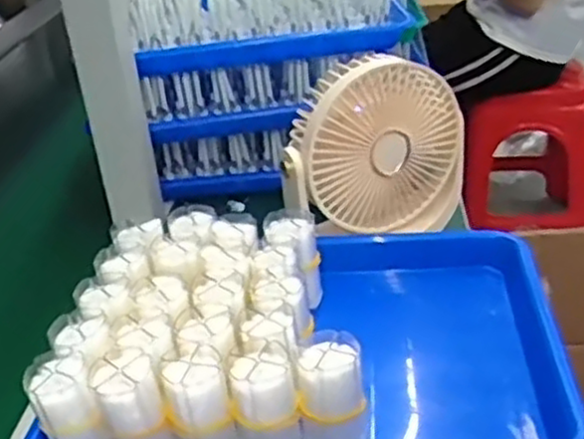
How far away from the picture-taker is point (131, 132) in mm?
679

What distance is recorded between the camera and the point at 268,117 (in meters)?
0.70

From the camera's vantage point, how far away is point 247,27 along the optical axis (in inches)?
28.60

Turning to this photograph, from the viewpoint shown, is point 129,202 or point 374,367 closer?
point 374,367

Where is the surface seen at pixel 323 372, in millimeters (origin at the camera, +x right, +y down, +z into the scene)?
(17, 83, 403)

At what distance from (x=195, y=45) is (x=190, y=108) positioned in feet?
0.26

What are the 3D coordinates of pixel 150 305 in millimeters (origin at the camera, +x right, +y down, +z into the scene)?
(-89, 54, 477)

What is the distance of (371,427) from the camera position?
0.48 meters

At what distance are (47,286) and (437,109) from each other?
40.1 cm

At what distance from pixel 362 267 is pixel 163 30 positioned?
0.31 metres

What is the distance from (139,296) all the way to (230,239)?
0.08 meters

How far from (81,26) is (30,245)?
21.8cm

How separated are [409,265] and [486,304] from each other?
0.236ft

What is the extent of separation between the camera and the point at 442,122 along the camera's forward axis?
0.63 m

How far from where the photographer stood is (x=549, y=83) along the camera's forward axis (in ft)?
5.62

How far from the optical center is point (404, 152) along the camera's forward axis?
0.61 m

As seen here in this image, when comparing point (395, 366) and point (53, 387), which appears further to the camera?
point (395, 366)

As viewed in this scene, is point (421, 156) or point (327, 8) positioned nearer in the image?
point (421, 156)

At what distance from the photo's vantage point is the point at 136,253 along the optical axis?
536 millimetres

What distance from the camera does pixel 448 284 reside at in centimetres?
59.2

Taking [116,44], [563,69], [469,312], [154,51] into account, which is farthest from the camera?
[563,69]

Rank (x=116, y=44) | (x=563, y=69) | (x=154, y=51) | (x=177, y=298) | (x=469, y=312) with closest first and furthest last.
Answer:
1. (x=177, y=298)
2. (x=469, y=312)
3. (x=116, y=44)
4. (x=154, y=51)
5. (x=563, y=69)

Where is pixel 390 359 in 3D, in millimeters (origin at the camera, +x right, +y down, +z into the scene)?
(70, 99, 524)
